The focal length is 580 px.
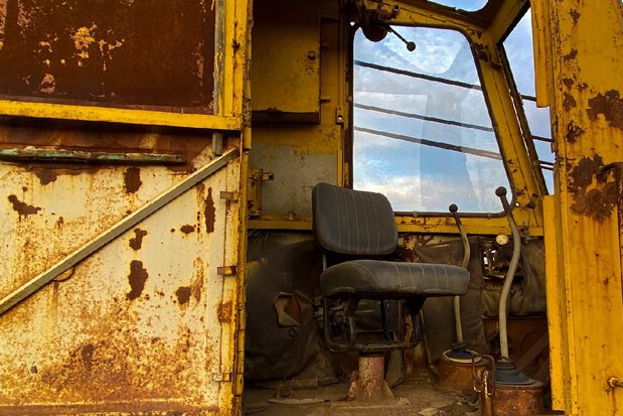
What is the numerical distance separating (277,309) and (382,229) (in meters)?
0.70

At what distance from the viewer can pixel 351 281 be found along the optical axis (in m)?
2.33

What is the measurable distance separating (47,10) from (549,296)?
198 cm

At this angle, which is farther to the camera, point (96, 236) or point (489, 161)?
point (489, 161)

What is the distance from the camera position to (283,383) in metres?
2.84

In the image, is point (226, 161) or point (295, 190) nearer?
point (226, 161)

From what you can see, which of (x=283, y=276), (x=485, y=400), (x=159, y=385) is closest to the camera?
(x=159, y=385)

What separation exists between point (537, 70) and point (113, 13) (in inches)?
61.4

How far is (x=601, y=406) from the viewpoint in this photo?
1.91 m

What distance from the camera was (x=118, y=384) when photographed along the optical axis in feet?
5.95

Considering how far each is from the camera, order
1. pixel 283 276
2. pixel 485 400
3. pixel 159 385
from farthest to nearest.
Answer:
pixel 283 276, pixel 485 400, pixel 159 385

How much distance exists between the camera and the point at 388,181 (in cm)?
339

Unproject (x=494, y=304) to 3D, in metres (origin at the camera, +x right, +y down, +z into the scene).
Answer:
(0.99, 0.52, 3.03)

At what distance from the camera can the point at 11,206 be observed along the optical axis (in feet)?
6.05

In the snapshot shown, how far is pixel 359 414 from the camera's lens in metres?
2.23

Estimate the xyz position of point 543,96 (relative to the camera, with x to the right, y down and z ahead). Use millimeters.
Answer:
(901, -432, 2124)

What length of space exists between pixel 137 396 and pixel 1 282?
1.72ft

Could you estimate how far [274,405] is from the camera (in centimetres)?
248

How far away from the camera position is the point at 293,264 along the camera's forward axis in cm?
307

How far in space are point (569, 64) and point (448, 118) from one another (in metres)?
1.33

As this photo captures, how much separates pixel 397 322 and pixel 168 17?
5.92ft

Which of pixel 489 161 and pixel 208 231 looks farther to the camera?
pixel 489 161

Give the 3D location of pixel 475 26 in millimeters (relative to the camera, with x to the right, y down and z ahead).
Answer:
(1014, -1113, 3405)
